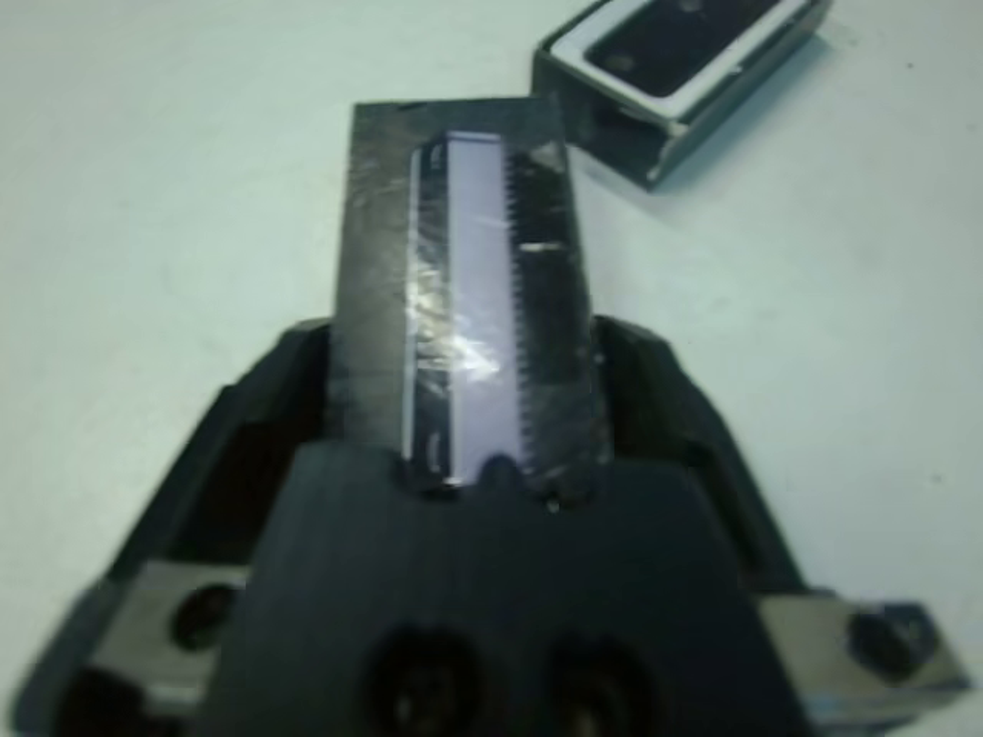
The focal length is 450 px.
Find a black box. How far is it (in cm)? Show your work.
Position in the image: (463, 349)
Endpoints: (337, 305), (587, 297)
Size in pixels = sqrt((587 - 337)^2 + (305 - 297)^2) = 250 px
Physical size ≈ 5.1 cm
Depth = focal length * physical size / size in pixels = 450 * 5.1 / 250 = 9.2 cm
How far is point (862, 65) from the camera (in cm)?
15.1
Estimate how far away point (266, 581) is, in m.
0.044
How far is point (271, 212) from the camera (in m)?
0.137
